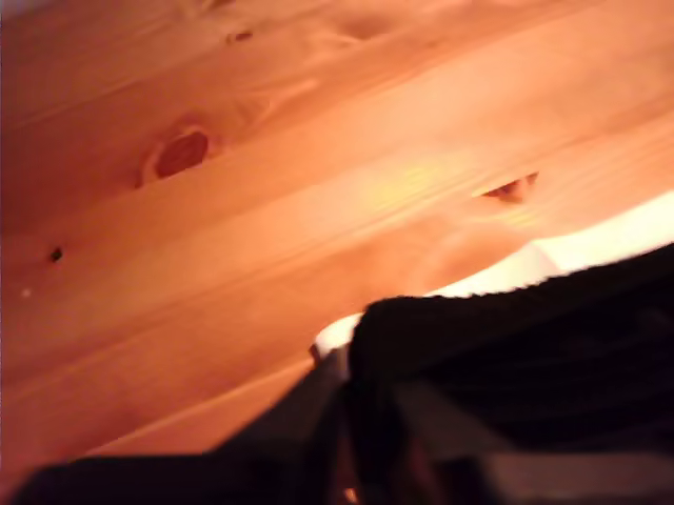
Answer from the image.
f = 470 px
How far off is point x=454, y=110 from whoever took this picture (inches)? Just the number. 11.8
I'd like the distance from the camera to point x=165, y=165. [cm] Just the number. 32.3
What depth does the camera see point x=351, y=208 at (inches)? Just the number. 11.0
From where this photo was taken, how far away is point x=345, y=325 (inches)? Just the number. 9.7
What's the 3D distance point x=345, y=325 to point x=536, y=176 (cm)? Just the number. 13.5
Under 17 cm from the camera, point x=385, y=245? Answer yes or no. no
